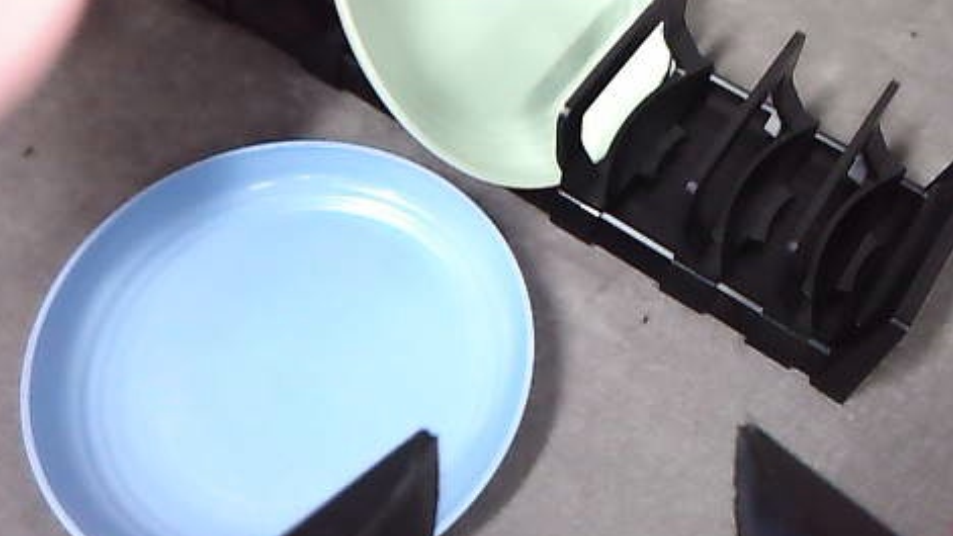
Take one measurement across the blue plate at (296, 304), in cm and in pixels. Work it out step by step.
Physical size ~ 19.8 cm
Edge pixels: (22, 420), (527, 294)
Size in pixels = sqrt((527 - 22)**2 + (420 - 294)**2) = 520 px
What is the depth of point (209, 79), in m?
0.466
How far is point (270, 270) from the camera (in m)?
0.408
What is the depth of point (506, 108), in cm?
42.4
